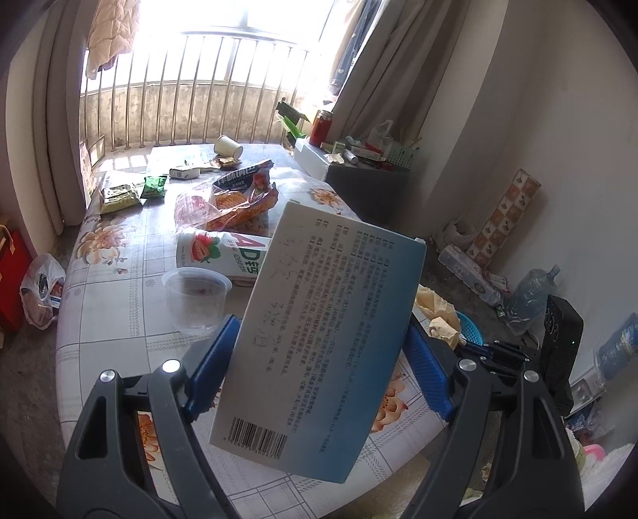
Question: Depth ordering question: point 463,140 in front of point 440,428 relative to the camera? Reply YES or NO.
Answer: NO.

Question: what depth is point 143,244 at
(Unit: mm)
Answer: 318

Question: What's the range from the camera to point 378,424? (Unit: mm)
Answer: 226

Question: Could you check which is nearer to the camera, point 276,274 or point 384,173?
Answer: point 276,274

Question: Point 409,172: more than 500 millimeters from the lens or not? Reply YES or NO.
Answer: YES.

